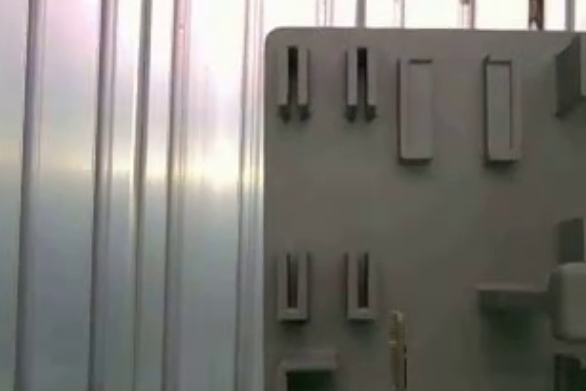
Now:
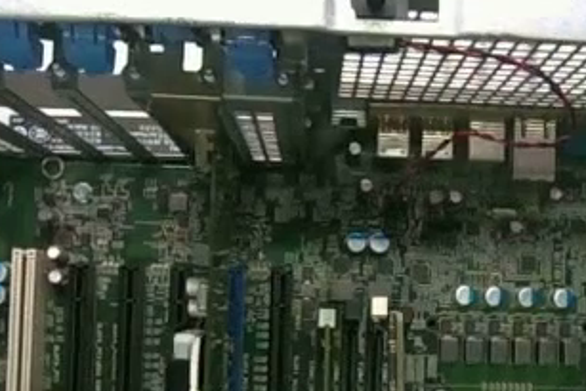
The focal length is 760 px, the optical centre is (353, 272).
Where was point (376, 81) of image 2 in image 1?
out of view
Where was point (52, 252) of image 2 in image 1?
out of view
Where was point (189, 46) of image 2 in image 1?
out of view
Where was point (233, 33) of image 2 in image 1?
out of view
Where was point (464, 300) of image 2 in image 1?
out of view
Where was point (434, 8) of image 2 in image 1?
out of view
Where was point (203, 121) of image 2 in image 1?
out of view
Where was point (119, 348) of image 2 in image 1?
out of view
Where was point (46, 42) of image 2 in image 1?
out of view
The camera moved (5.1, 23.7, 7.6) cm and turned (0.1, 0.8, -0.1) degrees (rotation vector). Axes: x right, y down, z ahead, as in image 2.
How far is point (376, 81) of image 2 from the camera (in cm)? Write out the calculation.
In image 1: out of view, so can't triangulate
Depth ≈ 26.0 cm
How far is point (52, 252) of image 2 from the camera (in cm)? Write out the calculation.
In image 1: out of view, so can't triangulate
Depth ≈ 30.0 cm
